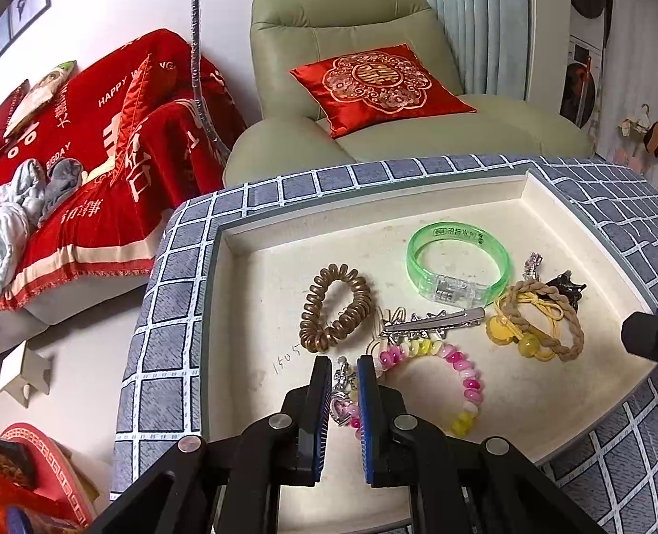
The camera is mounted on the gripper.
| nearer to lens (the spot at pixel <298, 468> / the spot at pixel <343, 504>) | the spot at pixel <298, 468> |
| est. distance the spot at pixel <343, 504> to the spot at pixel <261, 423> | 0.078 m |
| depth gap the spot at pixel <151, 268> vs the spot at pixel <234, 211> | 0.426 m |
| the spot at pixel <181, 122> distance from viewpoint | 0.573 m |
